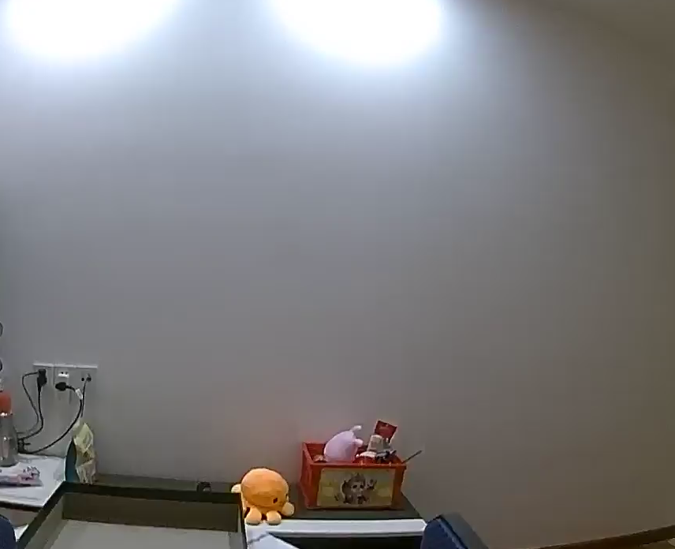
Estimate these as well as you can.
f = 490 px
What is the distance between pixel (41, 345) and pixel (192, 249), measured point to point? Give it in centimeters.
63.3 centimeters
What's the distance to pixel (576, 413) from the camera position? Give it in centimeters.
190.5 centimeters
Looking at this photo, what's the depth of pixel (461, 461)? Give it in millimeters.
1768 millimeters
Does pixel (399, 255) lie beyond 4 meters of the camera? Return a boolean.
false
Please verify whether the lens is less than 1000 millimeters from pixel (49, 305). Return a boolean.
false
